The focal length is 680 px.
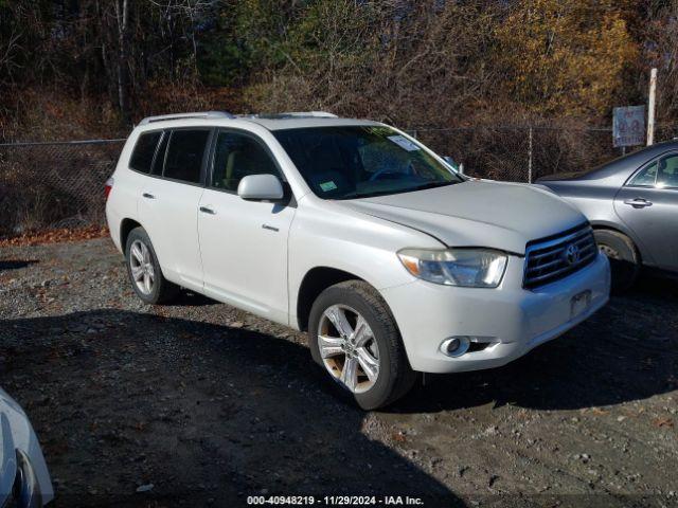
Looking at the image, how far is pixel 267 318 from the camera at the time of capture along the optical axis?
5.06 metres

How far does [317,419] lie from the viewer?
429 centimetres

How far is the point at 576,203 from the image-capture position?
6.82 metres

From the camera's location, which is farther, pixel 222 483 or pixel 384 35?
pixel 384 35

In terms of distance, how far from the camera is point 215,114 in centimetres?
587

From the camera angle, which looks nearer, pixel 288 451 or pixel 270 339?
pixel 288 451

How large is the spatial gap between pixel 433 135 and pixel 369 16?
401 centimetres

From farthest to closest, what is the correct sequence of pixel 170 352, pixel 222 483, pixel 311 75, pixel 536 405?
1. pixel 311 75
2. pixel 170 352
3. pixel 536 405
4. pixel 222 483

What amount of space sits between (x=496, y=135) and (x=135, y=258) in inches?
347

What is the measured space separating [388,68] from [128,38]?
701 cm

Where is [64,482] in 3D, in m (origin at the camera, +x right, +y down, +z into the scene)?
(-1.45, 1.21, 3.61)

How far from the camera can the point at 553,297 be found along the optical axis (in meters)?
4.08

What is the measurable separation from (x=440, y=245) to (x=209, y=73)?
52.6 ft

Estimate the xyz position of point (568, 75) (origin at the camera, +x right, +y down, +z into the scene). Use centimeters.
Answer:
(603, -470, 1795)

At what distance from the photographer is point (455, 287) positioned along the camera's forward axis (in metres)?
3.87

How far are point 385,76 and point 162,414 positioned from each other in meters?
11.7

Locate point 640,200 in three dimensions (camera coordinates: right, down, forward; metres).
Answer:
(2.82, -0.50, 6.38)

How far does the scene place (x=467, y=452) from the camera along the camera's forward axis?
3875 mm

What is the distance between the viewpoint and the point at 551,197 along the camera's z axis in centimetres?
505

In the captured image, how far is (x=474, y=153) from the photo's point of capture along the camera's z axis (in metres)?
13.5

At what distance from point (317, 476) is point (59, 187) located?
991 cm

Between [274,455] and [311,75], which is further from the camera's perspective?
[311,75]

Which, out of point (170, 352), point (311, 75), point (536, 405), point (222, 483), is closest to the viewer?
point (222, 483)
